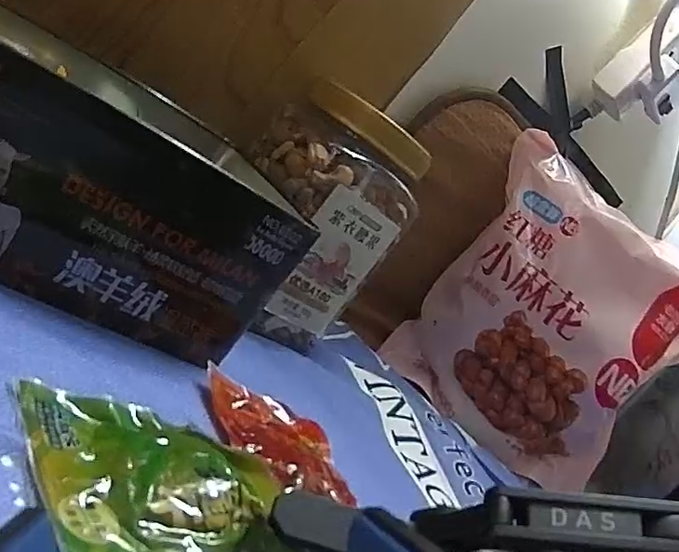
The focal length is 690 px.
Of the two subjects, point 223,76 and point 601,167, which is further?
point 601,167

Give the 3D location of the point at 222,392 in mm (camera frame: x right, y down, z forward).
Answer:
(-50, 50, 292)

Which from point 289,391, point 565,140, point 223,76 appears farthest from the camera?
point 565,140

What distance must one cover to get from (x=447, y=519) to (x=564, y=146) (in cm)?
46.6

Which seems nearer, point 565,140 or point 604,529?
point 604,529

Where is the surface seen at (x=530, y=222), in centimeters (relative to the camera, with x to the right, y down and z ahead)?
(15.2, -4.4, 53.5)

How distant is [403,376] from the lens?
0.565m

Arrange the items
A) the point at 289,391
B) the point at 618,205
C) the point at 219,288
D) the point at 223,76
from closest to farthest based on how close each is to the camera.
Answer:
the point at 219,288
the point at 289,391
the point at 223,76
the point at 618,205

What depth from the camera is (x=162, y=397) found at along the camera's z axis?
10.43 inches

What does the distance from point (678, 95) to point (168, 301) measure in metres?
0.473

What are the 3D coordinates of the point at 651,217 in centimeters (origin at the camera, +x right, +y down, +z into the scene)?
(35.0, -7.2, 71.7)

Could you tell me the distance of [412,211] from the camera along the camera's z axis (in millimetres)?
443

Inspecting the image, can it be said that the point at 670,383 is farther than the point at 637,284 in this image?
Yes

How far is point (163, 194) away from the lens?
0.868 ft

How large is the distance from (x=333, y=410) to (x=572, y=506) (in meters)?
0.211

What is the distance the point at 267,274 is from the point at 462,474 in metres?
0.204

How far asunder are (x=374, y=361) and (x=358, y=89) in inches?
7.80

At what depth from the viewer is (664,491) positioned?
0.693 metres

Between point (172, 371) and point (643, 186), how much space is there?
57.6 cm

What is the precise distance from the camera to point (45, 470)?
17.3 centimetres

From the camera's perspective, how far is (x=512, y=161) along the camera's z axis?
1.804ft

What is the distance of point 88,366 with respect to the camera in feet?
0.806

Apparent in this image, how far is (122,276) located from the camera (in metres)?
0.274
